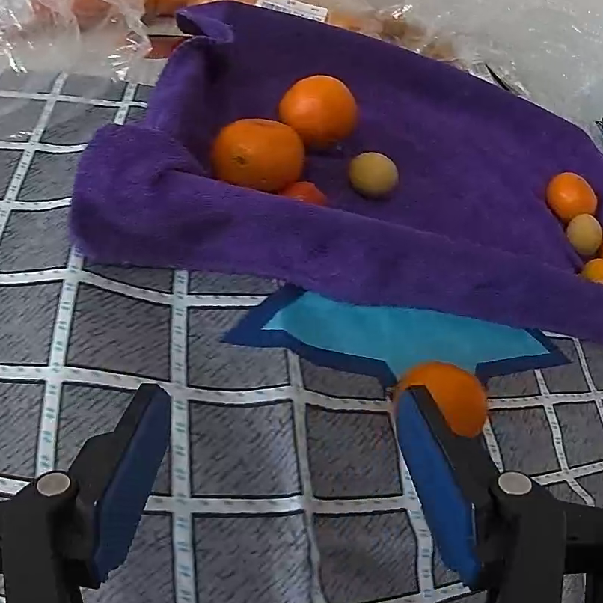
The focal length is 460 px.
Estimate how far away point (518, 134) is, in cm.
33.5
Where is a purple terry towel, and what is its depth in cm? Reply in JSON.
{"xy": [396, 257], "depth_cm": 17.8}
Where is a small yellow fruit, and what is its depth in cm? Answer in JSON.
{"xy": [372, 173], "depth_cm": 22.2}
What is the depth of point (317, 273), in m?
0.18
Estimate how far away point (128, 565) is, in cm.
10.9
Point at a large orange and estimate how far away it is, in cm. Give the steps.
Pixel: (255, 152)
Edge pixels: (213, 144), (304, 162)
Size in the image = √((304 − 213)² + (162 − 144)²) = 93 px
Actual size ≈ 4.1 cm
Depth = focal length × actual size ÷ size in the image = 460 × 4.1 ÷ 93 = 20.3 cm
